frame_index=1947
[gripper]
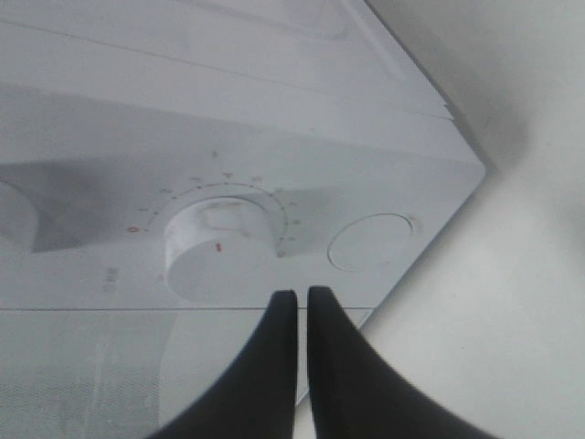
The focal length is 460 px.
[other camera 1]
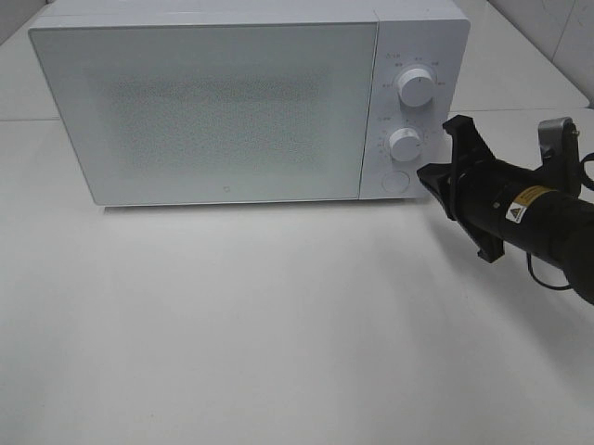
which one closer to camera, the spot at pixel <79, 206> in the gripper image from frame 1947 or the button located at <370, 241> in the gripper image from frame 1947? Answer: spot at pixel <79, 206> in the gripper image from frame 1947
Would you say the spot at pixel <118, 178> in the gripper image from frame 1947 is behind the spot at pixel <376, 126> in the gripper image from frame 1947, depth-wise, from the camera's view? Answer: No.
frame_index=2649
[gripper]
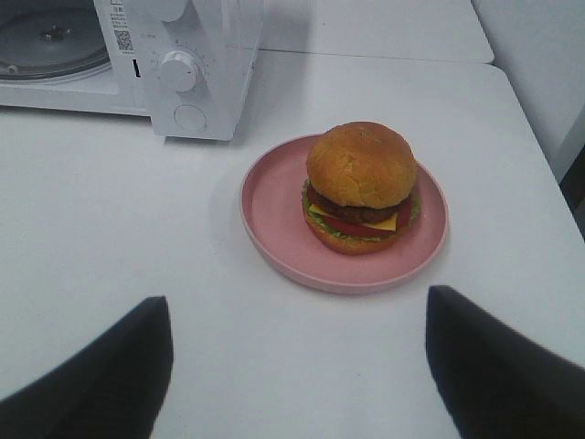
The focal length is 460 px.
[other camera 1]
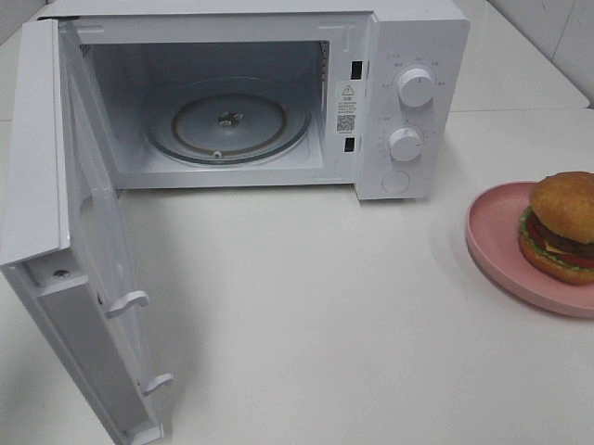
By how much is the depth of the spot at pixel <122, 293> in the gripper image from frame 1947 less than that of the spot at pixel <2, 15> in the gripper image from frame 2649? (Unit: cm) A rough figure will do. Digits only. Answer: 47
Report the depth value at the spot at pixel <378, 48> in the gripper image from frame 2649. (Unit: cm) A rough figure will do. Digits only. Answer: 73
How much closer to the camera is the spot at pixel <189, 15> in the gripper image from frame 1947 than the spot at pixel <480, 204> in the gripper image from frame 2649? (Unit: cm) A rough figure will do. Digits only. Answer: 33
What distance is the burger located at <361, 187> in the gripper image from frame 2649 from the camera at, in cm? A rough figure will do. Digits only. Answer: 40
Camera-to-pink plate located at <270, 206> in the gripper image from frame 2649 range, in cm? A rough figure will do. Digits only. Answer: 48
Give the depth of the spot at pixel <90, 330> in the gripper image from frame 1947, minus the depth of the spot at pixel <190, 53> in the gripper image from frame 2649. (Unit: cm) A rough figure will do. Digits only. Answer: -27
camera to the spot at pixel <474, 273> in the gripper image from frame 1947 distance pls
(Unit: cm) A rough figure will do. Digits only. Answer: 20
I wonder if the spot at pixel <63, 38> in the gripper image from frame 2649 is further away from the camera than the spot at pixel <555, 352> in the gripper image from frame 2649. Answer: Yes.
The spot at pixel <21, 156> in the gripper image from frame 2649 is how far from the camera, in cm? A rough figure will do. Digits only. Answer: 53
